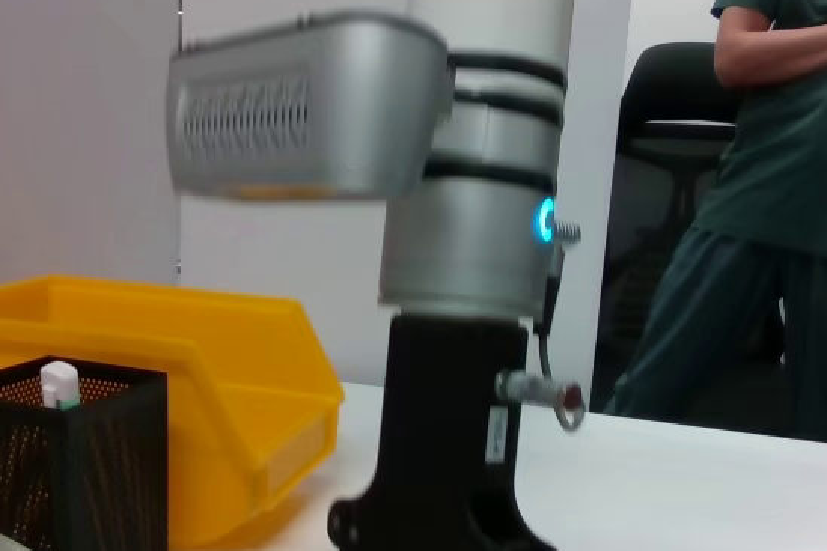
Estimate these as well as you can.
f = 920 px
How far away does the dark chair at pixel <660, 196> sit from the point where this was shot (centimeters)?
approximately 231.9 centimeters
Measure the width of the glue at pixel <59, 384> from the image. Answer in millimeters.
approximately 15 millimeters
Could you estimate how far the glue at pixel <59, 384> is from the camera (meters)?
approximately 0.379 meters
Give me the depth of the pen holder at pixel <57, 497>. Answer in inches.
approximately 15.2 inches
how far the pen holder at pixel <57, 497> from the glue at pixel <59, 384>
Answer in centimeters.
approximately 4.8 centimeters
